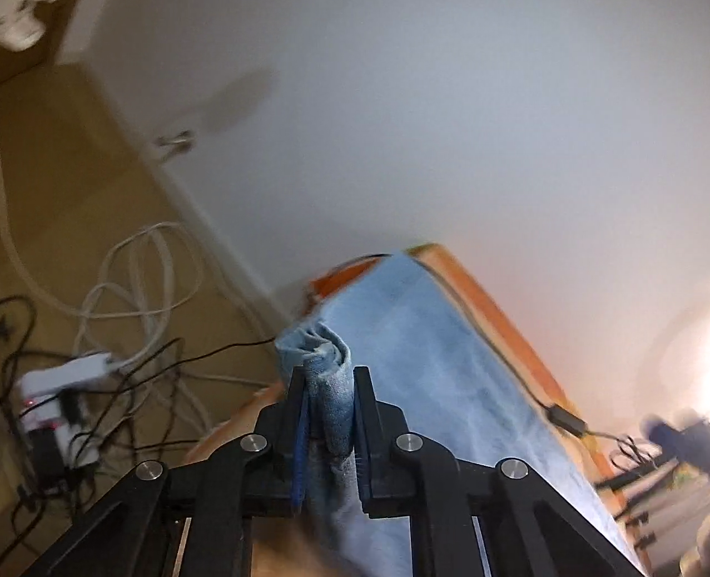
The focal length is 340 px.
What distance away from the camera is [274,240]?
0.574 metres

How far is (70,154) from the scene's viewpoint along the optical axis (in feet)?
1.660

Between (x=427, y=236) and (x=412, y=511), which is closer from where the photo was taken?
(x=412, y=511)

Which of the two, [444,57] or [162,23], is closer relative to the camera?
[444,57]

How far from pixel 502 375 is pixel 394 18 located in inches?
18.18

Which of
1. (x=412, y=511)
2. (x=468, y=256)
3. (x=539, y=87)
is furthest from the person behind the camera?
(x=468, y=256)

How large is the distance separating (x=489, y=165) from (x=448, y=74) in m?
0.131

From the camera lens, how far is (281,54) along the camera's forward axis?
1.456 feet

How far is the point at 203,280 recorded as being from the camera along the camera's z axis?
0.581 metres

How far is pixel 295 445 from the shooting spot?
7.7 centimetres

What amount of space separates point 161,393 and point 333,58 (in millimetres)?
545

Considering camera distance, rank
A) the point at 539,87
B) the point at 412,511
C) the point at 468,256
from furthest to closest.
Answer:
1. the point at 468,256
2. the point at 539,87
3. the point at 412,511

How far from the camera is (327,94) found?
44.5cm

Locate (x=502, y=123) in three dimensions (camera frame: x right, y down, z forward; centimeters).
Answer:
(18.8, -20.7, 36.6)

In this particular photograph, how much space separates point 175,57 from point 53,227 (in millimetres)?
423

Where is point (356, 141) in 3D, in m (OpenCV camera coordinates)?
(0.004, -0.210, 0.455)

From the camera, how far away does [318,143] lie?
480mm

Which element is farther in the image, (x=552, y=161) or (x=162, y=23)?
(x=162, y=23)

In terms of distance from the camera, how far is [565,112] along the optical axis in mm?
322

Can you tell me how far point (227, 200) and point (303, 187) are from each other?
17.2cm

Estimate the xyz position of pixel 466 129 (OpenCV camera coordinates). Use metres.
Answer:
(0.146, -0.203, 0.388)

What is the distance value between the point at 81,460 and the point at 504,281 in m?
0.581

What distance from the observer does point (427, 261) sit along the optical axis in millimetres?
367
